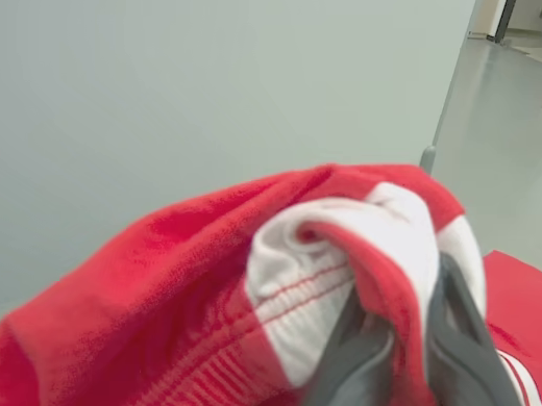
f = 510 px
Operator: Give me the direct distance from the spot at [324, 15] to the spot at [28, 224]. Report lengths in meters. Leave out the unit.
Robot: 0.498
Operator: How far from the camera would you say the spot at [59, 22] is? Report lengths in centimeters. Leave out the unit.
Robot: 60.7
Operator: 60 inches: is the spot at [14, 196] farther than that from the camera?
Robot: No.
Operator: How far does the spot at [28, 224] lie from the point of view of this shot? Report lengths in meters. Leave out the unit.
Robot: 0.698
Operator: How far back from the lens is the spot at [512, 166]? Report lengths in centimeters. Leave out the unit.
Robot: 173.5
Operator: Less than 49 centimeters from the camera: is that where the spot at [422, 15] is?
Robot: No.
